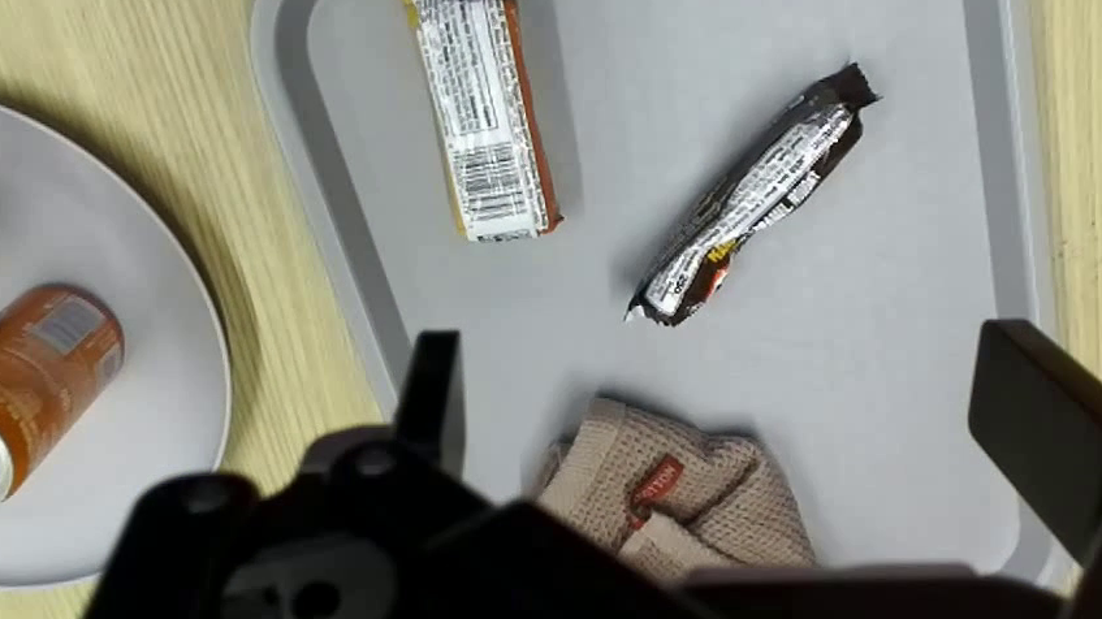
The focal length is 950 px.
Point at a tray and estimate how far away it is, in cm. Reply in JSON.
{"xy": [630, 125], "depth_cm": 40.7}
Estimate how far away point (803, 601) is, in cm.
8.9
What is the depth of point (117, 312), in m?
0.447
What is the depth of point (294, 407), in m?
0.467
